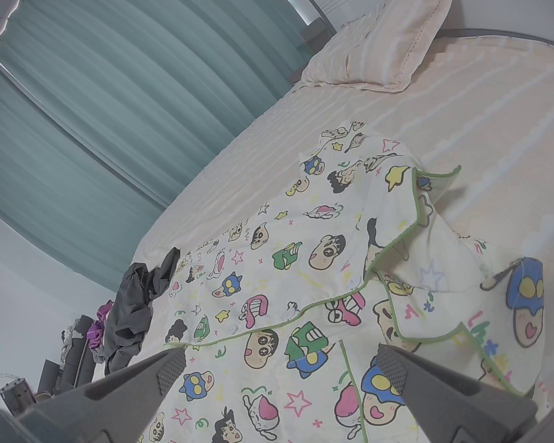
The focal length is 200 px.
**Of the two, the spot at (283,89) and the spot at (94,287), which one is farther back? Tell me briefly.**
The spot at (94,287), I'd say.

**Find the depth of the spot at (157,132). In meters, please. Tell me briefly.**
1.3 meters.

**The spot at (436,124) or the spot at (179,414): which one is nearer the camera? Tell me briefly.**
The spot at (179,414) is closer to the camera.

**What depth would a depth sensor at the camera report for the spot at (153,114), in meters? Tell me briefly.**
It's about 1.3 meters away.

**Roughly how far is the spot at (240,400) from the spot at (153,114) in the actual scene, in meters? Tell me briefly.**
The distance is about 1.7 meters.

